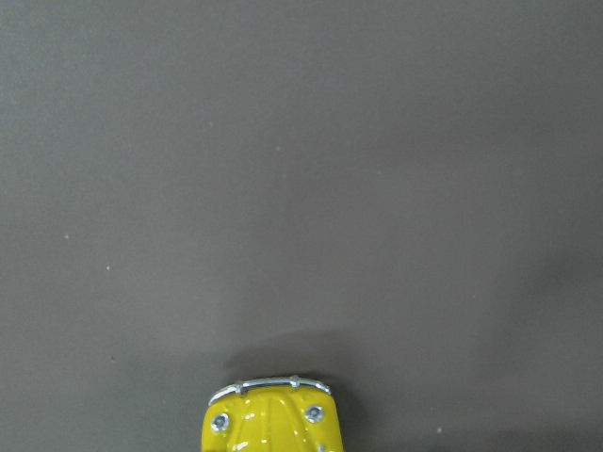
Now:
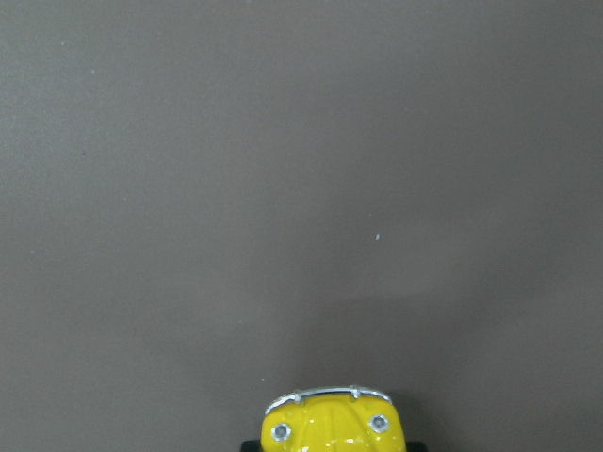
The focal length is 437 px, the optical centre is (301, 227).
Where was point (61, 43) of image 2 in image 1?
[66, 239]
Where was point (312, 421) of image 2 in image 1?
moved
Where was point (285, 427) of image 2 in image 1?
moved
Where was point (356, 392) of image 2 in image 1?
moved
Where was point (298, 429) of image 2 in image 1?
moved
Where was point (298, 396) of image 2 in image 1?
moved
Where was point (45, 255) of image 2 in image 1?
out of view
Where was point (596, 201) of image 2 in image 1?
out of view
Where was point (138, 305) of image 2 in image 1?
out of view
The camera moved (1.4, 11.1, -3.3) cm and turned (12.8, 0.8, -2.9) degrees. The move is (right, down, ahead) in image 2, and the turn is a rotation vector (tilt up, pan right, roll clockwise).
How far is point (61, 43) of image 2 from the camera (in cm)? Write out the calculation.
Same point in image 1: (66, 239)
Lens distortion: small
With the camera's turn undone = (66, 239) rotated by (-12.8, -0.8, 2.9) degrees = (48, 327)
Parallax in y = 327 - 43 = 284 px
Pixels from centre = 327 - 227 = 100 px
Depth = (focal length · move down - pixels from centre · move ahead) / parallax = (437 · 11.1 - 100 · (-3.3)) / 284 = (4850.7 - (-330)) / 284 = 5180.7 / 284 = 18.2 cm
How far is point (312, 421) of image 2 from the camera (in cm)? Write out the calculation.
Same point in image 1: it moved, so can't triangulate
Depth by eye ≈ 13.7 cm
